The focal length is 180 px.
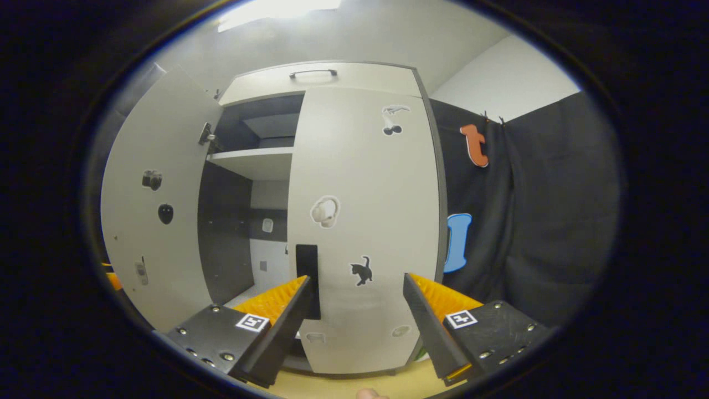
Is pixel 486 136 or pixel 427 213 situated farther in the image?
pixel 486 136

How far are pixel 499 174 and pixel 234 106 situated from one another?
1.14 m

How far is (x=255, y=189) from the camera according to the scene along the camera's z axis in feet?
1.70

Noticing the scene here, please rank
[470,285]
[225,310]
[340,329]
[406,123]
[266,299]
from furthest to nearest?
[470,285] → [406,123] → [340,329] → [266,299] → [225,310]

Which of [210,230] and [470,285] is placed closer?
[210,230]

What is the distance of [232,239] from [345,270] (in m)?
0.37

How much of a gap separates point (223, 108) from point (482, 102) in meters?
1.79

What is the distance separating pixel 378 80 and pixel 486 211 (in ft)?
2.56

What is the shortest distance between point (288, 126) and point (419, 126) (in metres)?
0.37

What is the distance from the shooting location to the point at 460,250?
26.53 inches

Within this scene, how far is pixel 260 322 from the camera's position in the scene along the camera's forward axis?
6.3 cm

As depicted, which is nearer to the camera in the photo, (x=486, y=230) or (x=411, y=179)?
(x=411, y=179)

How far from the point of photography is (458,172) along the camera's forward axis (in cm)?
67.8

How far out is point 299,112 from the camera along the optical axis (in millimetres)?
377

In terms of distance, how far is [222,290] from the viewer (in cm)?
32.0

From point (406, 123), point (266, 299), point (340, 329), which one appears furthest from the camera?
point (406, 123)

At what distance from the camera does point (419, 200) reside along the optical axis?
0.893ft

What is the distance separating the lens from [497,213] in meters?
0.68

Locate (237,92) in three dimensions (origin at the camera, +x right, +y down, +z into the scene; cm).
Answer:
(-29.2, -31.4, 28.4)

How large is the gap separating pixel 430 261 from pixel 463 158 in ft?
2.16

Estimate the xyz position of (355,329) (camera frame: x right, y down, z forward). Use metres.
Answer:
(0.000, 0.251, 0.240)

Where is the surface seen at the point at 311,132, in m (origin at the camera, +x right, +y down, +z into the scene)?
(-0.071, -0.131, 0.262)

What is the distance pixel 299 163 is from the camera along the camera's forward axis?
0.25 m
